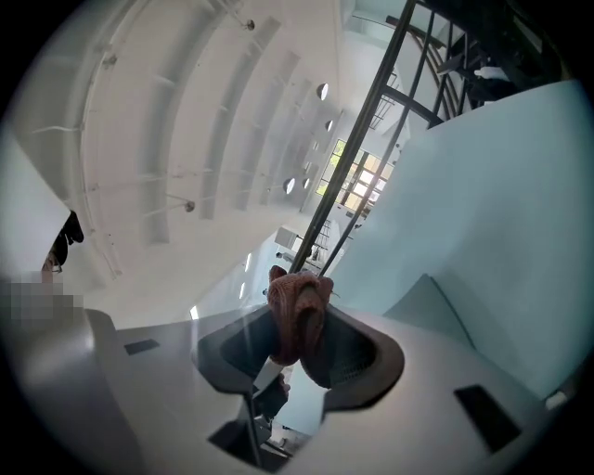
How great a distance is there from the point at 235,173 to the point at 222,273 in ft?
9.513

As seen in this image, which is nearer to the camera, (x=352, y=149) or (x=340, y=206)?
(x=352, y=149)

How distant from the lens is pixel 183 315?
1683 millimetres

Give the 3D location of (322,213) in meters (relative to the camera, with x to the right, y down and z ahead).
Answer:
(0.156, -0.140, 0.863)

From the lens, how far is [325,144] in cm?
610.2

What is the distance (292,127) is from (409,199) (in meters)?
6.068

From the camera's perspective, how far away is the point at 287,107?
385.0 centimetres

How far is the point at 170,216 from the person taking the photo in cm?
235.6

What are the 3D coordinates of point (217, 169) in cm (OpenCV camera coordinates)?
(-201.1, -168.0, 303.7)

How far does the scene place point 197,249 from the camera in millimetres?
2770

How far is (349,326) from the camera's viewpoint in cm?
6.7

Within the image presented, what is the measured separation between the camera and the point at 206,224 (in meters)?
3.522

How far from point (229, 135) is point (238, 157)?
719 millimetres

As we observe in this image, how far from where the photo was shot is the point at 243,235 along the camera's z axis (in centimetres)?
393.6

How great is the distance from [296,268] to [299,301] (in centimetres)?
99.7

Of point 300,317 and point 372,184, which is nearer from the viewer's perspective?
point 300,317

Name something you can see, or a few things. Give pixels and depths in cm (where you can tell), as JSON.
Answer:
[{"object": "cloth", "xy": [298, 316], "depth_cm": 8.2}, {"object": "notebook", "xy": [436, 301]}]

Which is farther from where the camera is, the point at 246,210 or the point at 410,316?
the point at 246,210
